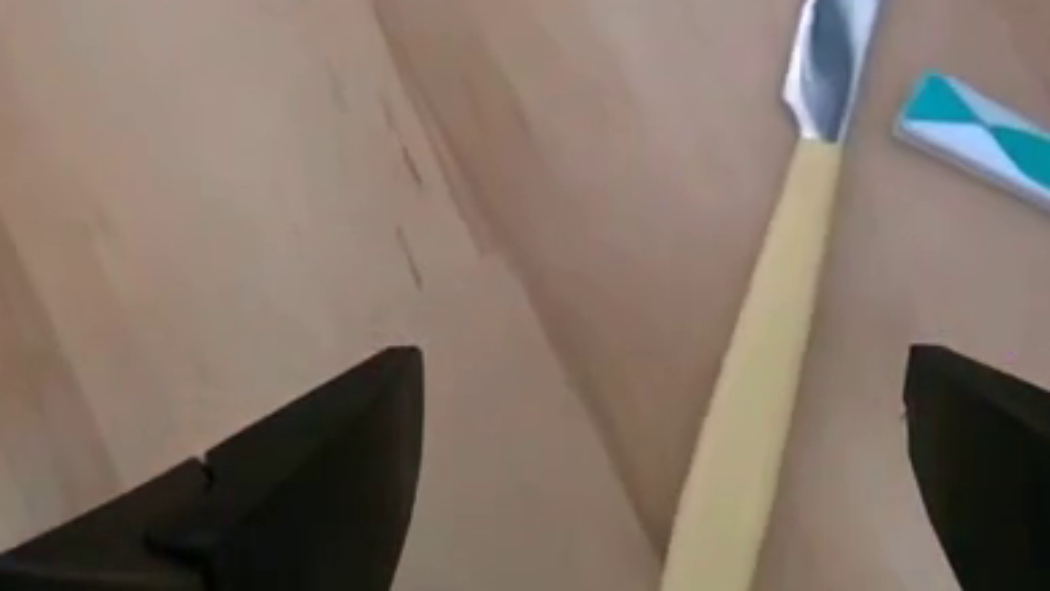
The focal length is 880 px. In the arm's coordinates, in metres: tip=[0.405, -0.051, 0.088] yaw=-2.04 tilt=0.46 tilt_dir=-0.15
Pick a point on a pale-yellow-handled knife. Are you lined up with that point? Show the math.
Pale-yellow-handled knife: at (735, 464)
Where the gripper would land: (700, 358)
Error right in the picture ≈ 0.007 m
Error up in the picture ≈ -0.023 m
Picture right, in the arm's axes = (cos(yaw), sin(yaw)) = (cos(-2.04), sin(-2.04)) = (-0.452, -0.892)
Picture up, in the arm's axes = (-sin(yaw), cos(yaw)) = (0.892, -0.452)
Move = error right × picture right + error up × picture up = 0.007 × (-0.452, -0.892) + (-0.023) × (0.892, -0.452) = (-0.024, 0.004) m
Goal = tip + move = (0.405, -0.051) + (-0.024, 0.004) = (0.381, -0.047) m
Length of the move = √((-0.024)² + 0.004²) = 0.024 m
Lined up (within 0.02 m)? 0.024 ≥ 0.02, so no
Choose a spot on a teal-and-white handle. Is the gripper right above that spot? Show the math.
Teal-and-white handle: at (953, 121)
Where the gripper would land: (700, 358)
Error right in the picture ≈ 0.055 m
Error up in the picture ≈ 0.051 m
Picture right, in the arm's axes = (cos(yaw), sin(yaw)) = (cos(-2.04), sin(-2.04)) = (-0.452, -0.892)
Picture up, in the arm's axes = (-sin(yaw), cos(yaw)) = (0.892, -0.452)
Move = error right × picture right + error up × picture up = 0.055 × (-0.452, -0.892) + 0.051 × (0.892, -0.452) = (0.021, -0.072) m
Goal = tip + move = (0.405, -0.051) + (0.021, -0.072) = (0.426, -0.123) m
Length of the move = √(0.021² + (-0.072)²) = 0.075 m
Lined up (within 0.02 m)? 0.075 ≥ 0.02, so no
